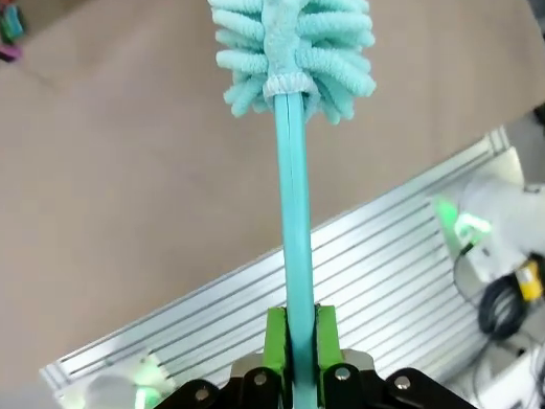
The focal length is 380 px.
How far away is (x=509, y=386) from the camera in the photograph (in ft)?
2.141

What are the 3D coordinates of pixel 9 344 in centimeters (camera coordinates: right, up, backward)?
(-39.9, -20.6, -44.9)

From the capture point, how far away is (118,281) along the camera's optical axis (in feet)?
1.534

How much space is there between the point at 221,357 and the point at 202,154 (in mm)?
387

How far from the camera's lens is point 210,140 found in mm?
465

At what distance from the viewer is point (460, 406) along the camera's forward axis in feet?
0.269

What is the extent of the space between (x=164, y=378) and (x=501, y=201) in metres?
0.687

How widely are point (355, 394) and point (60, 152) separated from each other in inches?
18.40

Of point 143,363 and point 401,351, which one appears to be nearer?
point 143,363

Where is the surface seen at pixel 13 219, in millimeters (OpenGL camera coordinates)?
(-352, -16, -432)

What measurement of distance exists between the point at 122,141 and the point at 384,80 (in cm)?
35.5

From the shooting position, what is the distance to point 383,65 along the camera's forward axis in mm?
487

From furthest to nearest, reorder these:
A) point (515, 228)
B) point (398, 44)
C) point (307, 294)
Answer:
point (515, 228) → point (398, 44) → point (307, 294)

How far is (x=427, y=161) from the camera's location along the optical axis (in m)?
0.516

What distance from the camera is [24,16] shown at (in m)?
0.398

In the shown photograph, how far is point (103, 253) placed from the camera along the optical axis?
459 millimetres

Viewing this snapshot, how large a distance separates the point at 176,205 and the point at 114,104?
15.2 centimetres

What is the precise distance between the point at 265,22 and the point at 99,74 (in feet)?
1.307

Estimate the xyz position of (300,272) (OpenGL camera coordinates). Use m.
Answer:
(0.009, -0.022, -0.122)

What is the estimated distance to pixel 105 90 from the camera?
1.424 ft

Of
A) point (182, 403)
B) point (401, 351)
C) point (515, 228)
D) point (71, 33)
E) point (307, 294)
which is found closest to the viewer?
point (182, 403)

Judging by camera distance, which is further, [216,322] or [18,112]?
[216,322]

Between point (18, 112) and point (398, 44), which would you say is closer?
point (18, 112)
